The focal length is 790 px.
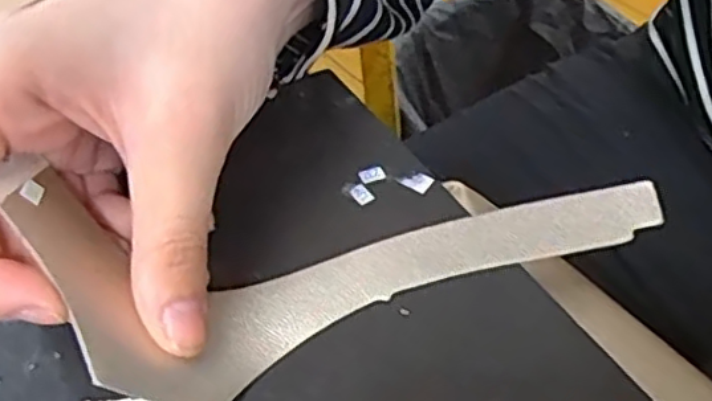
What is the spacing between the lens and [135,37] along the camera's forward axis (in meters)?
0.194

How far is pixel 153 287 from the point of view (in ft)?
0.609

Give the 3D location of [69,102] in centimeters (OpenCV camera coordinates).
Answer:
(-6.8, -2.3, 18.7)

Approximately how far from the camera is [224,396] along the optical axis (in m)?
0.191

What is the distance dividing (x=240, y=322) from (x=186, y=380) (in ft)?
0.072

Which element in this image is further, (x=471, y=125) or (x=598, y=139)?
(x=471, y=125)

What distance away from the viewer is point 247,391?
0.639ft

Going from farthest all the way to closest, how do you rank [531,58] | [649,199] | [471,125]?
[531,58] → [471,125] → [649,199]

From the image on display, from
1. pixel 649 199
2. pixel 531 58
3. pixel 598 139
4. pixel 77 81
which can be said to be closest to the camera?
pixel 77 81

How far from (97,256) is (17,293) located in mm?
25

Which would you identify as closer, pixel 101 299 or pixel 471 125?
pixel 101 299

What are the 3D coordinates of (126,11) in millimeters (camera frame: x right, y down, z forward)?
(-57, -47, 195)

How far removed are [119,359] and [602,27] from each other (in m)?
0.912

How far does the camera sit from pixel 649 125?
428 millimetres

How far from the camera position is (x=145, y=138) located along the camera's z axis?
0.188m

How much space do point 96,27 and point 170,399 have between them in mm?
91

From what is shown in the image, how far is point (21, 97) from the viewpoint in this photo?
0.180 m

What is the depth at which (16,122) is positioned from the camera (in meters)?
0.180

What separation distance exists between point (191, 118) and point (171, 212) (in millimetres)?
23

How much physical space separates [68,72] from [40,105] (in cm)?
1.0

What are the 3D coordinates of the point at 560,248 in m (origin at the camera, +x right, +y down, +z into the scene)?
(0.059, 0.014, 0.229)

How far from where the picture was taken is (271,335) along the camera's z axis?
0.670ft

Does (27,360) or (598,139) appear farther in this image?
(598,139)
